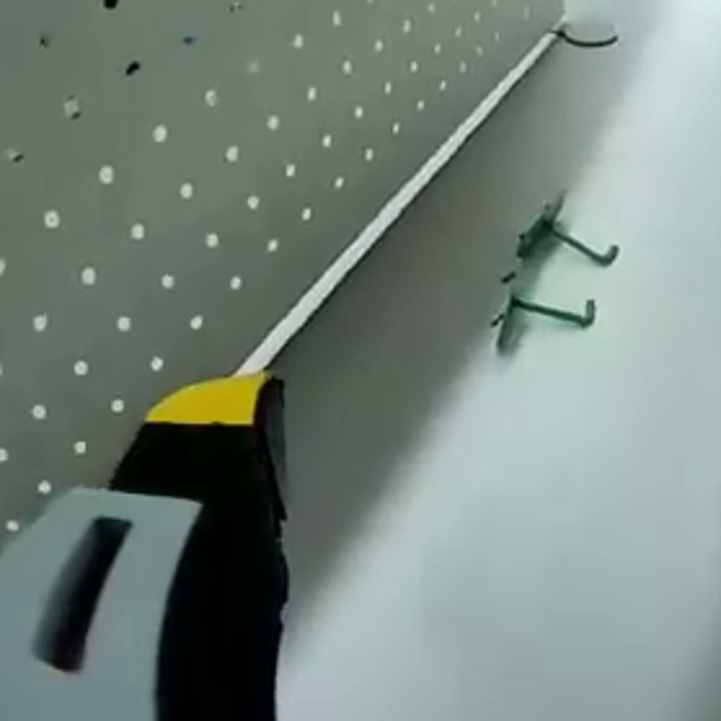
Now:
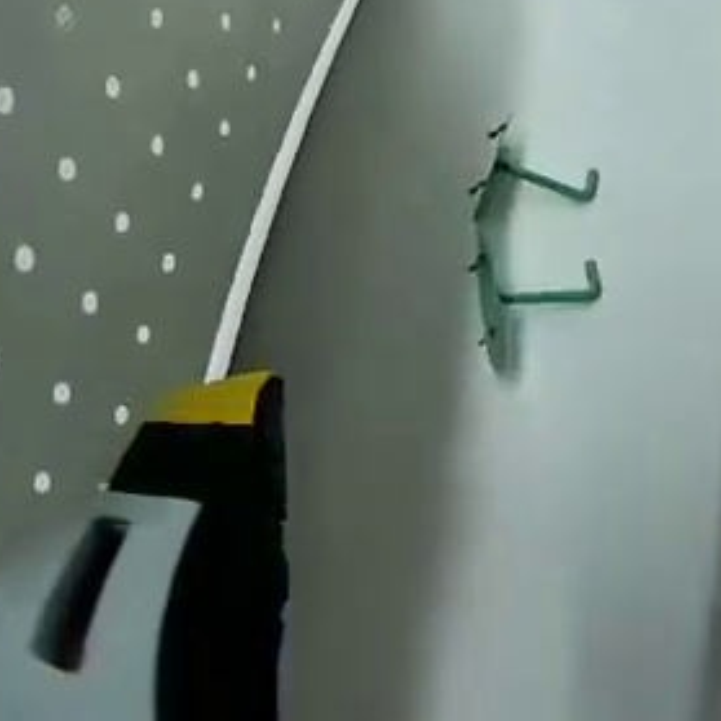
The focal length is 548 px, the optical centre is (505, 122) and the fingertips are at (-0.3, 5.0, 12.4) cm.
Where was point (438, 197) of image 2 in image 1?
[497, 238]
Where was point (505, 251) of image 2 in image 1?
[530, 279]
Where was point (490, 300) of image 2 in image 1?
[509, 301]
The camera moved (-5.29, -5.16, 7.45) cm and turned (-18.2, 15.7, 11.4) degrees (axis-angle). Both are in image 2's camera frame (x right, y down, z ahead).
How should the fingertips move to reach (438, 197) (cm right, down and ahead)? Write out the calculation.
In image 1: (497, 238)
Lens distortion: small
With the camera's turn undone = (497, 238) rotated by (18.2, -15.7, -11.4) degrees = (350, 78)
Parallax in y = 78 - 197 = -119 px
Pixels from centre = 78 - 122 = -44 px
Depth = (focal length * move down - pixels from centre * move ahead) / parallax = (548 * (-5.16) - (-44) * 7.45) / (-119) = (-2827.68 - (-327.8)) / (-119) = -2499.88 / (-119) = 21.0 cm
Right of the camera = (x - centre x) * depth / focal length = (438 - 505) * 21.0 / 548 = -2.6 cm
Down from the camera = (y - centre y) * depth / focal length = (197 - 122) * 21.0 / 548 = 2.9 cm
From the fingertips = (right, down, depth) - fingertips = (-2.6, 2.9, 21.0) - (-0.3, 5.0, 12.4) = (-2.3, -2.1, 8.6) cm
Would the fingertips close on that exact spot? no
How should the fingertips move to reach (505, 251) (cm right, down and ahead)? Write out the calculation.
In image 1: (530, 279)
Lens distortion: small
With the camera's turn undone = (530, 279) rotated by (18.2, -15.7, -11.4) degrees = (392, 109)
Parallax in y = 109 - 251 = -142 px
Pixels from centre = 109 - 122 = -13 px
Depth = (focal length * move down - pixels from centre * move ahead) / parallax = (548 * (-5.16) - (-13) * 7.45) / (-142) = (-2827.68 - (-96.85)) / (-142) = -2730.83 / (-142) = 19.2 cm
Right of the camera = (x - centre x) * depth / focal length = (505 - 505) * 19.2 / 548 = 0.0 cm
Down from the camera = (y - centre y) * depth / focal length = (251 - 122) * 19.2 / 548 = 4.5 cm
From the fingertips = (right, down, depth) - fingertips = (0.0, 4.5, 19.2) - (-0.3, 5.0, 12.4) = (0.3, -0.5, 6.8) cm
Would the fingertips close on that exact spot? no
